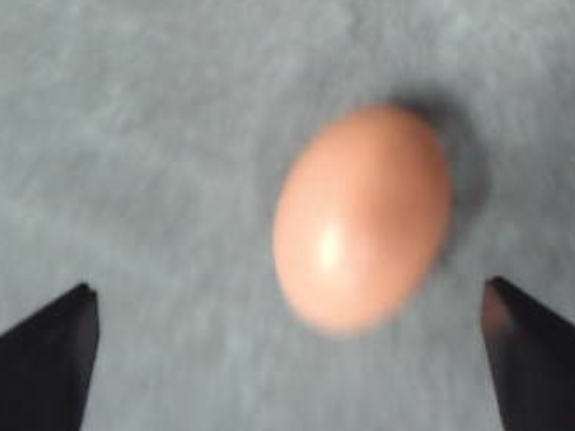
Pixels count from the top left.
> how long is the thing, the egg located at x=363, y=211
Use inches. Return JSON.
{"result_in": 2.3}
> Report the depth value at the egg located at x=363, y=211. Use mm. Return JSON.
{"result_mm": 191}
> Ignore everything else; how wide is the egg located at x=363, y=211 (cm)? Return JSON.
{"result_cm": 4.2}
